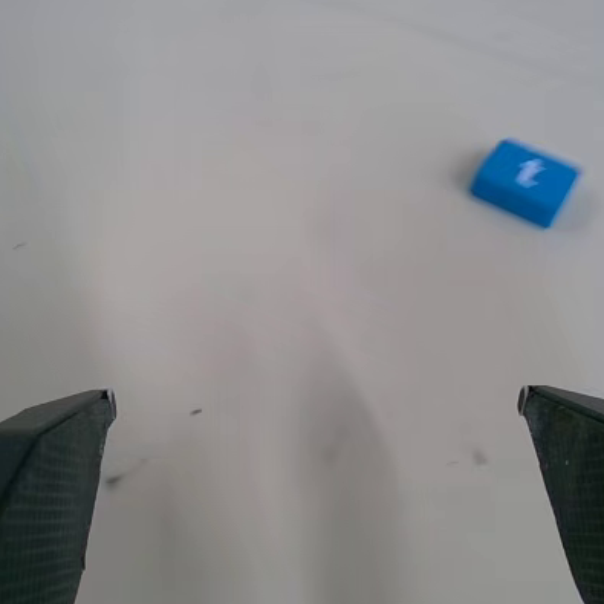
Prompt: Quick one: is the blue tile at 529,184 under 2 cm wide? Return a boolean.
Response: False

